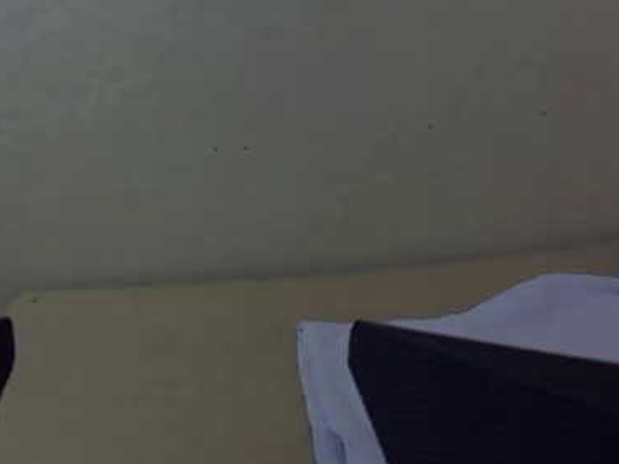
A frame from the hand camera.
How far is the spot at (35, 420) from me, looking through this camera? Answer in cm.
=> 29.4
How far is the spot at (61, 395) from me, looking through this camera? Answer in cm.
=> 32.1
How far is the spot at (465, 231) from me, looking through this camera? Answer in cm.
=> 60.6
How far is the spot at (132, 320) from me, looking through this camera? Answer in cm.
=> 42.7
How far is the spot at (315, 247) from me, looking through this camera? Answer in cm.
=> 59.2
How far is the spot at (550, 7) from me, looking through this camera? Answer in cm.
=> 55.4
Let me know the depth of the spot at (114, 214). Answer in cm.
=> 55.9
